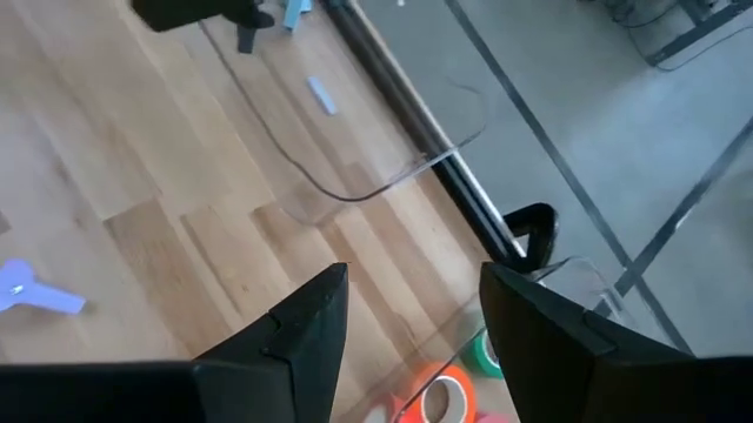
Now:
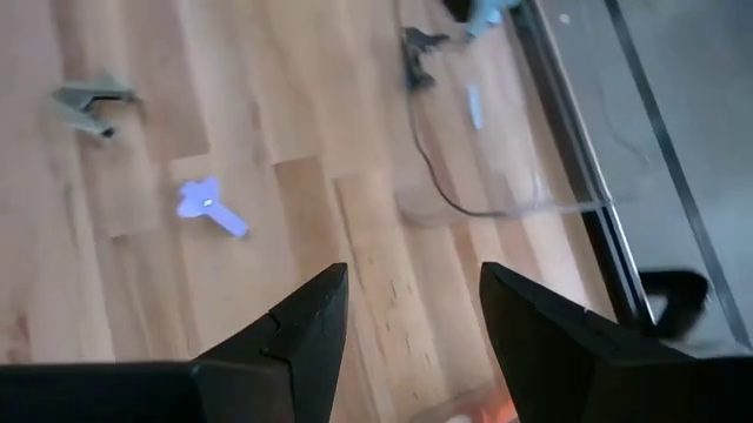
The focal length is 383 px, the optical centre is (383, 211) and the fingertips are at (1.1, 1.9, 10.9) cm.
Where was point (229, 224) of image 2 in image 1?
[59, 304]
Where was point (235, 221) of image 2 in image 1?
[66, 298]
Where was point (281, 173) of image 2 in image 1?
[116, 228]
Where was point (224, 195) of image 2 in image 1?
[42, 274]
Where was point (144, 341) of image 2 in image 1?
out of view
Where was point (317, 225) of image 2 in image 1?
[174, 271]
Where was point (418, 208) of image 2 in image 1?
[282, 220]
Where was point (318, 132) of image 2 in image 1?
[146, 172]
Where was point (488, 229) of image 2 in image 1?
[357, 220]
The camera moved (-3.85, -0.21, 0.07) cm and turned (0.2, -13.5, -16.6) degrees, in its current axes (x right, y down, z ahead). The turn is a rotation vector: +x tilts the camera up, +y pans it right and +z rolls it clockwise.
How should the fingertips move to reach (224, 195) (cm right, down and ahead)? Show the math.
In image 1: (42, 274)
Lens distortion: small
Corrected for the turn = (42, 274) rotated by (-0.2, 13.5, 16.6) degrees = (174, 193)
Shift in x = 174 - 224 = -50 px
Pixels from centre = 174 - 383 = -209 px
Depth = (focal length * move right - pixels from centre * move ahead) / shift = (383 * (-3.85) - (-209) * 0.07) / (-50) = (-1474.55 - (-14.63)) / (-50) = -1459.92 / (-50) = 29.2 cm
Right of the camera = (x - centre x) * depth / focal length = (224 - 383) * 29.2 / 383 = -12.1 cm
Down from the camera = (y - centre y) * depth / focal length = (195 - 211) * 29.2 / 383 = -1.2 cm
Offset = (right, down, depth) - fingertips = (-12.1, -1.2, 29.2) - (1.1, 1.9, 10.9) = (-13.2, -3.1, 18.3) cm
Between the fingers? no
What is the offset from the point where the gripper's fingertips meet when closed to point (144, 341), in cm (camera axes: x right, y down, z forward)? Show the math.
In image 1: out of view, so can't triangulate
Depth by eye ~ 26.1 cm
Right of the camera ~ -16.5 cm
Down from the camera ~ 9.0 cm
Offset = (right, down, depth) - fingertips = (-16.5, 9.0, 26.1) - (1.1, 1.9, 10.9) = (-17.6, 7.1, 15.2) cm
Between the fingers? no
